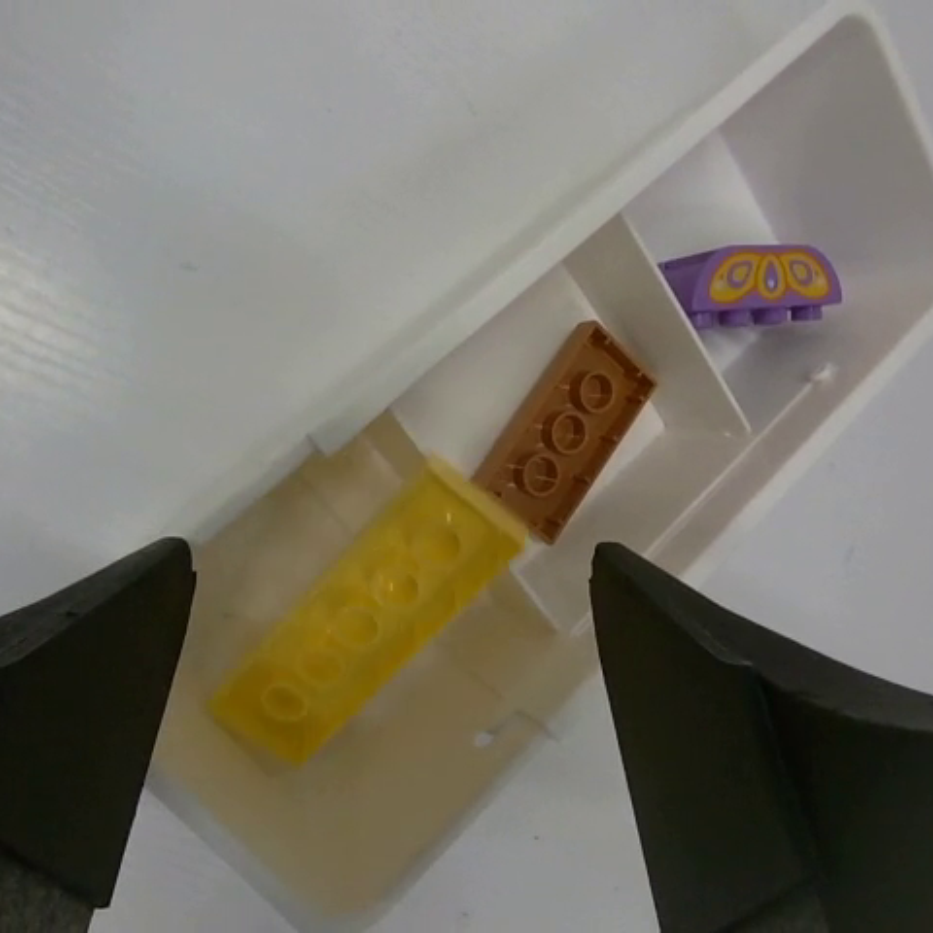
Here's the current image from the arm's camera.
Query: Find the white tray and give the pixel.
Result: (898, 137)
